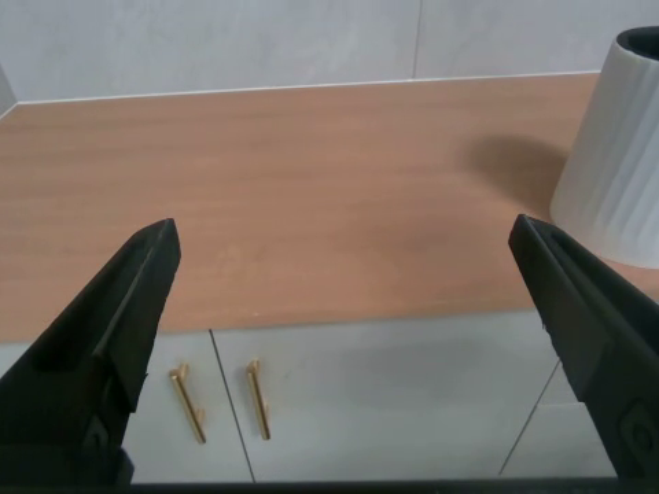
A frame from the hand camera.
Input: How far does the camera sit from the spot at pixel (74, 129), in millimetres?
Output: Approximately 749 mm.
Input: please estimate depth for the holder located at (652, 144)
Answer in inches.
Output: Roughly 16.0 in from the viewpoint.
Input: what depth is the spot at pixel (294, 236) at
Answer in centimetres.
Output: Around 50.7 cm.
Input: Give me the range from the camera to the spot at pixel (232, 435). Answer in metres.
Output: Approximately 0.582 m.
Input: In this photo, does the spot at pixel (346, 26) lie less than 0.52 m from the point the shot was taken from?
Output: nope
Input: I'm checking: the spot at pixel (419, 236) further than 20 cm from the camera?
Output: yep
